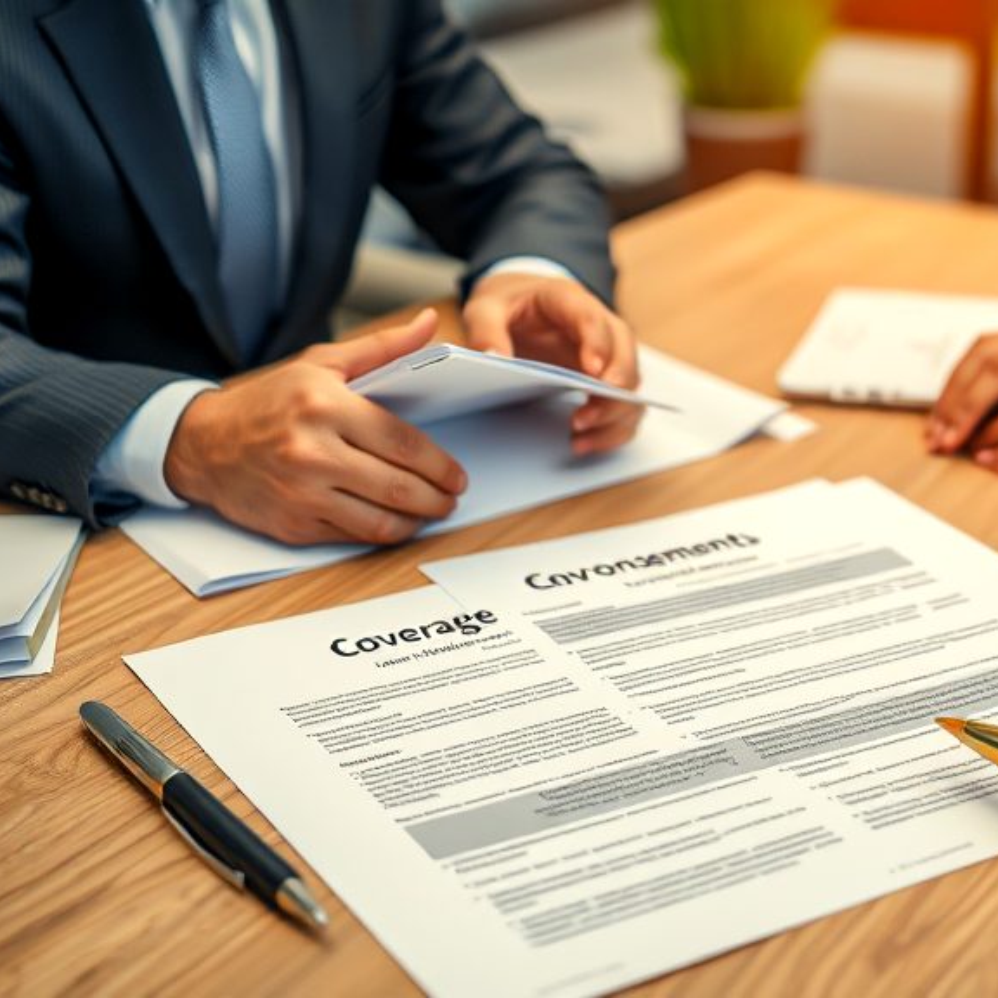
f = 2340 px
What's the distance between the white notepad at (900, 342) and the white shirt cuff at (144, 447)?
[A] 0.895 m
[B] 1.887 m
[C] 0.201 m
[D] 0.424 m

[D] 0.424 m

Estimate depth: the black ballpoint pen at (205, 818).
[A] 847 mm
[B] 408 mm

[A] 847 mm

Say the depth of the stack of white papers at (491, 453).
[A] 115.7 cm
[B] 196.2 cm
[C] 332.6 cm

[A] 115.7 cm

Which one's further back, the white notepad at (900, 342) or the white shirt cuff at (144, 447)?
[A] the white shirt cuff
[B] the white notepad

[B] the white notepad

